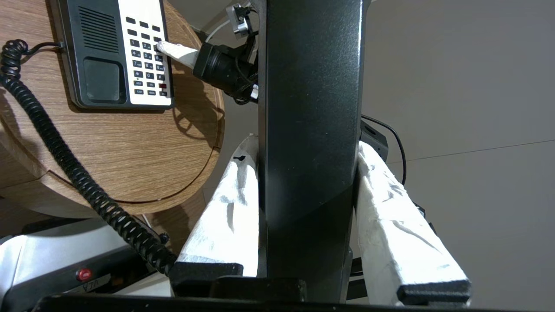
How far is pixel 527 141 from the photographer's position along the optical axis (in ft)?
2.247

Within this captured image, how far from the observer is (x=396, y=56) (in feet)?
2.692

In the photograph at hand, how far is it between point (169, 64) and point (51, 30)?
0.156 meters

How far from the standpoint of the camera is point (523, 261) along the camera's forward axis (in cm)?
70.8

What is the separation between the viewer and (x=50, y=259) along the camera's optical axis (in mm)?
599

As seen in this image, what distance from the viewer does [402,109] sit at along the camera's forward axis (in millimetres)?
823

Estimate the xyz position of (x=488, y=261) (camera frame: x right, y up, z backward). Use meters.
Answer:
(0.550, -0.270, -0.744)

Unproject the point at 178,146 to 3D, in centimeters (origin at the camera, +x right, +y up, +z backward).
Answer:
(-19.9, 2.7, -55.1)

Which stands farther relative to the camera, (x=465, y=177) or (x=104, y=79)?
(x=465, y=177)

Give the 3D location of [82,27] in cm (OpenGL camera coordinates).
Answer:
(-26.0, 17.3, -36.5)

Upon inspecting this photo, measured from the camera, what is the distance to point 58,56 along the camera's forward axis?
379 mm

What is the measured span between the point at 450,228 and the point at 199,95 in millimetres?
747

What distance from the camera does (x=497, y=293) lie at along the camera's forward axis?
739 millimetres

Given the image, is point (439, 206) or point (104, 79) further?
point (439, 206)

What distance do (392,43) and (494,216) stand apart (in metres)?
0.549

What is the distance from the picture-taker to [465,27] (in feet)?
2.412

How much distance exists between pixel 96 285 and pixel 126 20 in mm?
596

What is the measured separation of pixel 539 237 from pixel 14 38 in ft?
3.528

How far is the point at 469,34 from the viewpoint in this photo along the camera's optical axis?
73.1 centimetres

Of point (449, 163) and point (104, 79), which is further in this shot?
point (449, 163)

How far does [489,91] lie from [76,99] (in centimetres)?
88.1
